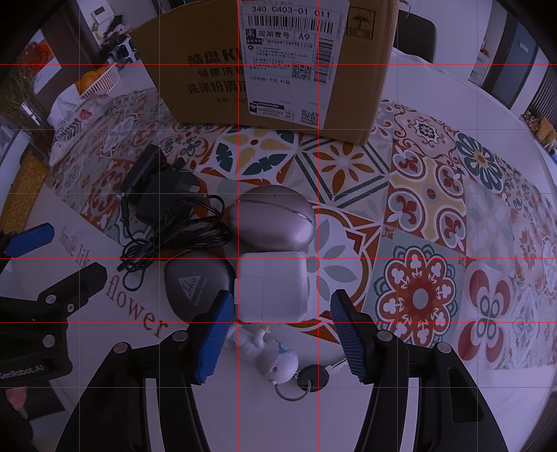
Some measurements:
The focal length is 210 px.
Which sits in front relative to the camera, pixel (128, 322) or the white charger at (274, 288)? The white charger at (274, 288)
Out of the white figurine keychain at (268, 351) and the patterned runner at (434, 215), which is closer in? The white figurine keychain
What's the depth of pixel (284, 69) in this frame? Roughly 12.4 centimetres
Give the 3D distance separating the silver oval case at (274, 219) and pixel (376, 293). Roughly 9.2 centimetres
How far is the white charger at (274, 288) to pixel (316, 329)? Roughly 4.7 centimetres
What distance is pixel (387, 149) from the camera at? Roughly 18.6 centimetres
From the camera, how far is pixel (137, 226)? Roughly 18.5 centimetres
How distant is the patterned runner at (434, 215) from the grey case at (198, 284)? Roughly 20.2 centimetres
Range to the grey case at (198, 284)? Roughly 13.0 centimetres
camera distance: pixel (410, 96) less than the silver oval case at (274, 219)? No
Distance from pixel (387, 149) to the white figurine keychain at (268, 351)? Roughly 20.9 centimetres
